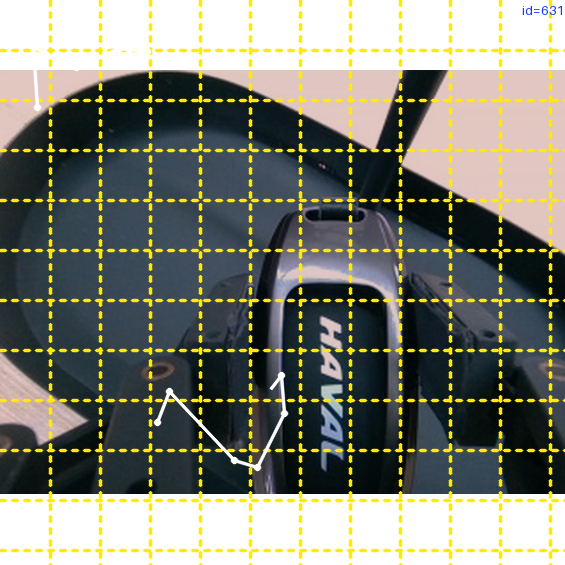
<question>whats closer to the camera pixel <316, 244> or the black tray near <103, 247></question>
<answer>pixel <316, 244></answer>
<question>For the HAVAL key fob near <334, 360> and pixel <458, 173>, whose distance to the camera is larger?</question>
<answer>pixel <458, 173></answer>
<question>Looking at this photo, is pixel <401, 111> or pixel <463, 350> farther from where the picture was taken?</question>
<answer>pixel <401, 111></answer>
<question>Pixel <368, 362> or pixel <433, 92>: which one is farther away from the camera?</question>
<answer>pixel <433, 92></answer>
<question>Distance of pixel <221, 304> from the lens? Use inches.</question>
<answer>3.4 inches</answer>
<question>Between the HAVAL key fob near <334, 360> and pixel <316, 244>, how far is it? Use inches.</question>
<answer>1.2 inches</answer>
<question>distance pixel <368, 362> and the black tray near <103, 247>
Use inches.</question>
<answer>6.1 inches</answer>
